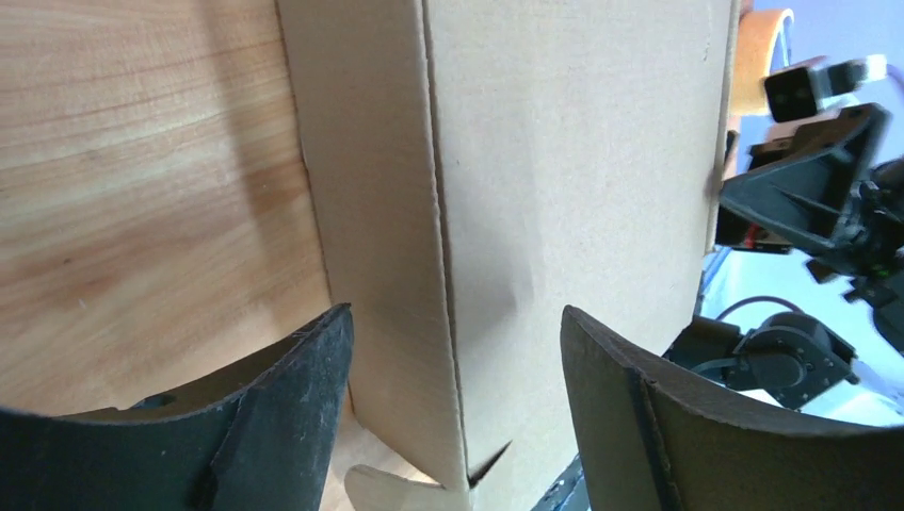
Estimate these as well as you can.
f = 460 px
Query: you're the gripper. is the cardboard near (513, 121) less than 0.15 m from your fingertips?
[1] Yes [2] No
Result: 1
